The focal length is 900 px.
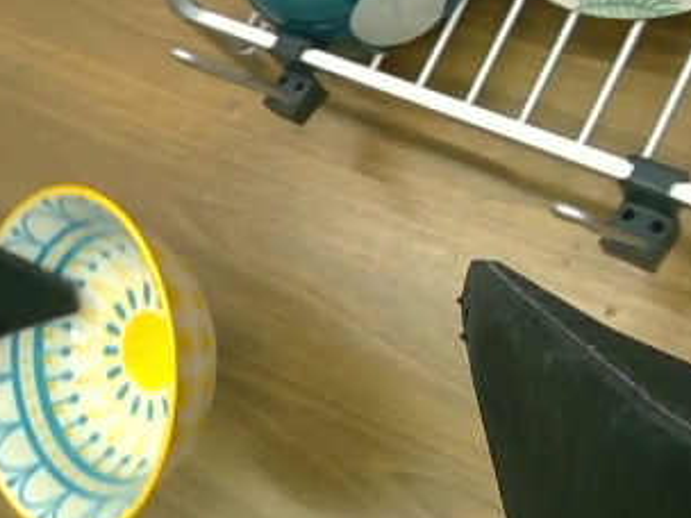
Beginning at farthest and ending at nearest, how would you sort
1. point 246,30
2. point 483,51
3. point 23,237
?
point 483,51, point 246,30, point 23,237

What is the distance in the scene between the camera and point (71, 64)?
0.520 meters

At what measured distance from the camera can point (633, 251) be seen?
12.40 inches

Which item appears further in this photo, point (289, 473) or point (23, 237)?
point (289, 473)

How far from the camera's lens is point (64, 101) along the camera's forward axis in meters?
0.515

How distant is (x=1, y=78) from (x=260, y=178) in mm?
214

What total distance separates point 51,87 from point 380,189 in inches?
9.14

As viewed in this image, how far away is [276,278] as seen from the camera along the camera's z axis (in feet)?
1.413

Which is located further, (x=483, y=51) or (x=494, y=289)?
(x=483, y=51)

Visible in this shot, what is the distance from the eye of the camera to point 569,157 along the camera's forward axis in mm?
319

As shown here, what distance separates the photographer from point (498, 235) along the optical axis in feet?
1.288

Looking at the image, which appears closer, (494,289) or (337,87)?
(494,289)

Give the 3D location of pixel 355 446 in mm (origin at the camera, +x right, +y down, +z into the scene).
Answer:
(3, 80, 396)

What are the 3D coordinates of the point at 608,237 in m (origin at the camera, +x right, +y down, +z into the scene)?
(0.088, -0.008, 0.316)

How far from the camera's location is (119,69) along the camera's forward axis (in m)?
0.503

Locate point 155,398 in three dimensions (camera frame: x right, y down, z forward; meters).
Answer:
(-0.073, 0.053, 0.342)

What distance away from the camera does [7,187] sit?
1.696 feet

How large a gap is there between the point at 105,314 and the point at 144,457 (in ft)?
0.194

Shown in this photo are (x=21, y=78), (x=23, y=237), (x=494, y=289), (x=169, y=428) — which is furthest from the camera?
(x=21, y=78)

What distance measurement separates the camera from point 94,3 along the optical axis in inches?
20.68

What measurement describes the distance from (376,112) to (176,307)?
0.605ft

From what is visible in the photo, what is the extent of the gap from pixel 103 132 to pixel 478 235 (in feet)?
0.747

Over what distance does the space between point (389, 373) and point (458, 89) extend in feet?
0.436
